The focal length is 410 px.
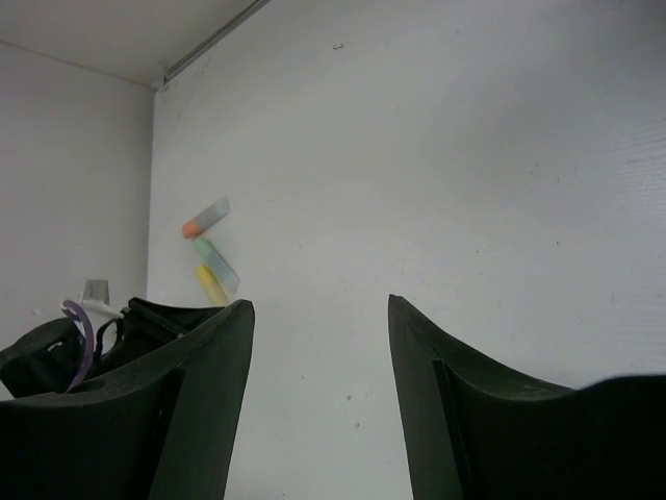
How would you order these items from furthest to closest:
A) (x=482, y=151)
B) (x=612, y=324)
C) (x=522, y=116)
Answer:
(x=482, y=151) → (x=522, y=116) → (x=612, y=324)

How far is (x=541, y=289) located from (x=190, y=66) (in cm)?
67.1

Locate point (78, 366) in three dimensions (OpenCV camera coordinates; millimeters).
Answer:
(-234, 103, 372)

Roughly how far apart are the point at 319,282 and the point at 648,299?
287 millimetres

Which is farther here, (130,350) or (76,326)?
(130,350)

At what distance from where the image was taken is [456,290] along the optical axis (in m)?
0.332

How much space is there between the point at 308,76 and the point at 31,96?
56.5 cm

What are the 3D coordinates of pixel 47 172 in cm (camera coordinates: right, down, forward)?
(-51.2, -14.4, 72.4)

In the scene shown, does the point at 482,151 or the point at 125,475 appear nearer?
the point at 125,475

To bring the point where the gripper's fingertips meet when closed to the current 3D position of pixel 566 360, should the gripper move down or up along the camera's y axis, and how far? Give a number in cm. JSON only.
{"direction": "down", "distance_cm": 5.3}

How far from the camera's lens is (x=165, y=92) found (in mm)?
772

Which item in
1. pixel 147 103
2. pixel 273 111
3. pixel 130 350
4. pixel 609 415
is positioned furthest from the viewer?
pixel 147 103

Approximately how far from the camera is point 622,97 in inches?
10.13

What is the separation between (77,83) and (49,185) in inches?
8.10

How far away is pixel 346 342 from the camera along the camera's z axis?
0.413 meters

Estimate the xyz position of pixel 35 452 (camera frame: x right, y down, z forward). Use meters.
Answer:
(-0.035, 0.023, 0.047)

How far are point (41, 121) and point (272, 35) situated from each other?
483mm

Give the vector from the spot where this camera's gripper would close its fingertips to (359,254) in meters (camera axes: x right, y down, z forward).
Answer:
(0.029, -0.018, 0.257)

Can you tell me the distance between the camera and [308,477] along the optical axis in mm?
443

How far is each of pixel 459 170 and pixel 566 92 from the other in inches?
3.57

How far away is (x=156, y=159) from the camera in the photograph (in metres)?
0.785

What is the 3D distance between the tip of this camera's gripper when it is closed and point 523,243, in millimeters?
206

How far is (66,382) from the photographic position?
363 mm

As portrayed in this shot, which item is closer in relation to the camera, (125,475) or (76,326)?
(125,475)

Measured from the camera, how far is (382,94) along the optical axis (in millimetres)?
396

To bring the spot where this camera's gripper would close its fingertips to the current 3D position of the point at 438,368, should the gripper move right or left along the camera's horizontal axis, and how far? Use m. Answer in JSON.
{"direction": "right", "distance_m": 0.026}

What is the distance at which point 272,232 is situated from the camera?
50.9cm
